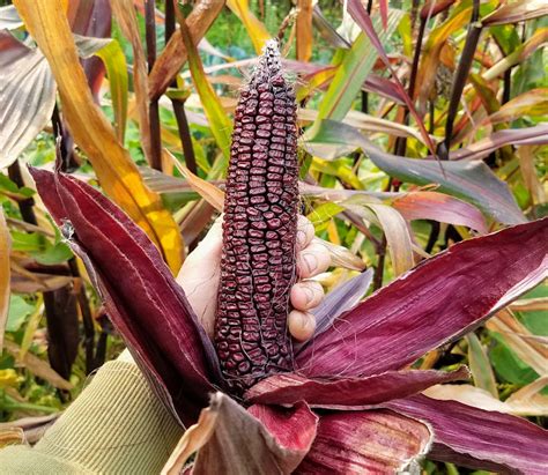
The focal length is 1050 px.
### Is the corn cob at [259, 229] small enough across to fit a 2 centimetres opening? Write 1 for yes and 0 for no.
0

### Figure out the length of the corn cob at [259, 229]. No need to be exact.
18 centimetres

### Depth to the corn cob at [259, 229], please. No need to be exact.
55 centimetres

